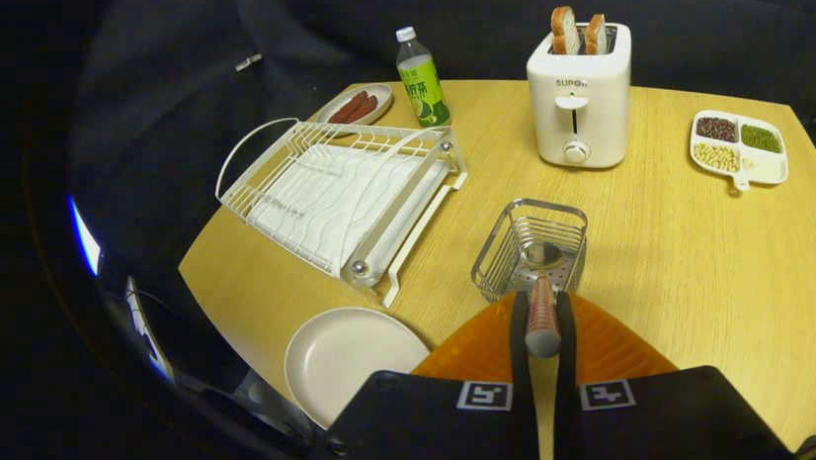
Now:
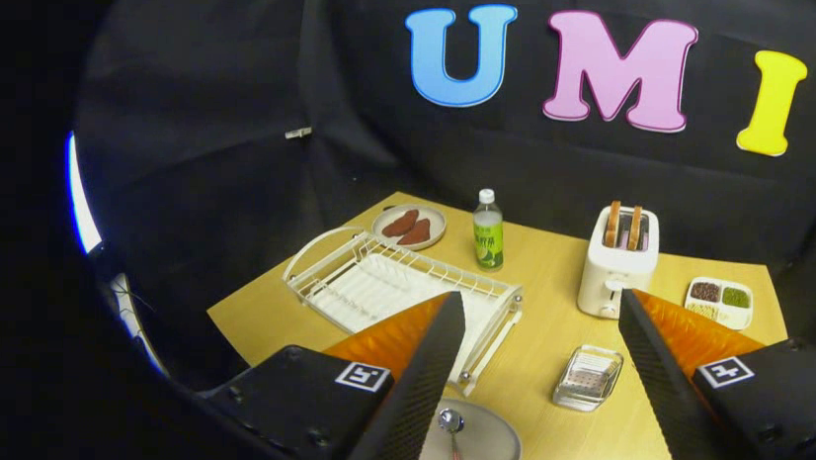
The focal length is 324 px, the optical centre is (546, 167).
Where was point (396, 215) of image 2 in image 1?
[343, 101]
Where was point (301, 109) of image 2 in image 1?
[247, 39]
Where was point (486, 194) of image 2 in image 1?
[404, 31]
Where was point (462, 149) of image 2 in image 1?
[402, 20]
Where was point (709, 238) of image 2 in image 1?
[716, 79]
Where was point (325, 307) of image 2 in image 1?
[263, 220]
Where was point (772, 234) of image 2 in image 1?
[790, 74]
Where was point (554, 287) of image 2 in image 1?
[511, 137]
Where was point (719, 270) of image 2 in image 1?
[731, 106]
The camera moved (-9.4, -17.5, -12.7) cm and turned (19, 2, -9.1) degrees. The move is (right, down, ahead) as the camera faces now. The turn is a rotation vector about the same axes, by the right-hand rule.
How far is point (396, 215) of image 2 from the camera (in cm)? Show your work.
Same point in image 1: (343, 101)
Lens distortion: too large to triangulate
Depth by eye ~ 82.3 cm
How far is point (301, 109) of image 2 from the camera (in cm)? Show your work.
Same point in image 1: (247, 39)
Lens distortion: too large to triangulate
Depth by eye ~ 88.5 cm
